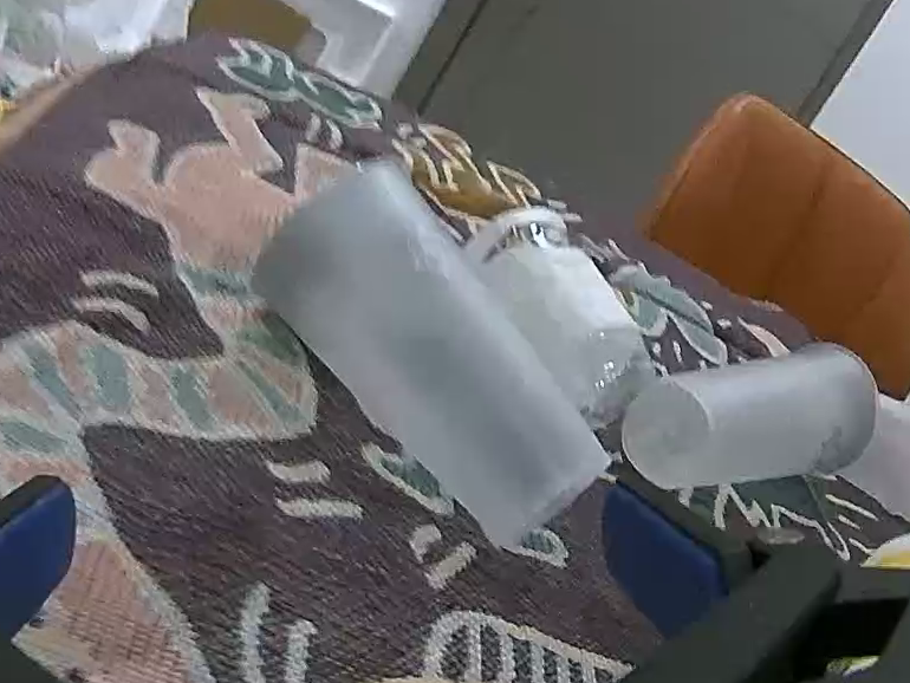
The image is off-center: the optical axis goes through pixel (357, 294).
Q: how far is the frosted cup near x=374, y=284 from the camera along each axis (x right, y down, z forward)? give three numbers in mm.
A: (12, 2, 336)
